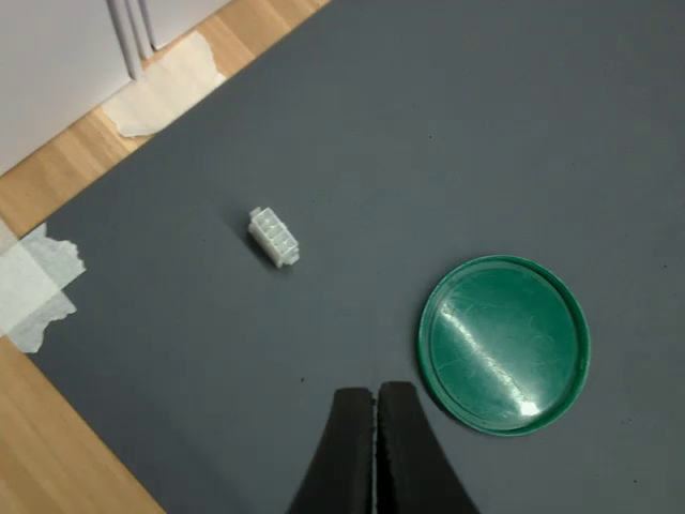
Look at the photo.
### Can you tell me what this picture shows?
A dark gripper points at a grey work surface holding a round green lid and a small white plastic connector, with wood and torn tape along the left side.

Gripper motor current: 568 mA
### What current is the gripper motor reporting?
568 mA

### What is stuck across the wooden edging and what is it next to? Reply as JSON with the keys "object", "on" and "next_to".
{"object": "pale tape", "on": "wooden edging", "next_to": "dark grey surface"}

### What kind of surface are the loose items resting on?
They are resting on a flat, dark grey surface bordered by light wood.

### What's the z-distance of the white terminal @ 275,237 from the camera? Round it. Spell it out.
Thirty centimetres.

